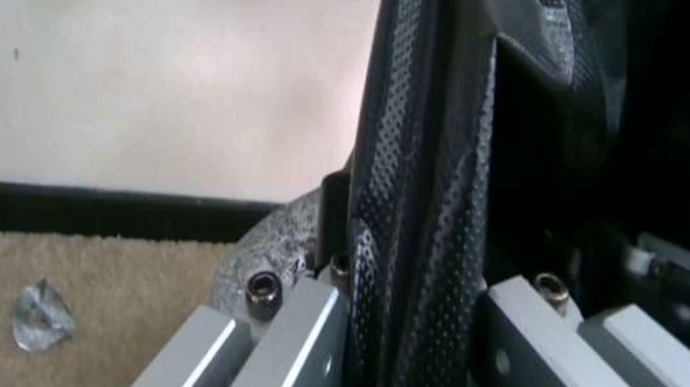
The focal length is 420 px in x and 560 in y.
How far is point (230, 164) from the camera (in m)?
0.472
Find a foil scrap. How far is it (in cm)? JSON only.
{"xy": [40, 315], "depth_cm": 39.9}
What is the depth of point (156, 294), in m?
0.454
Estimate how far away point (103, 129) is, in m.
0.410
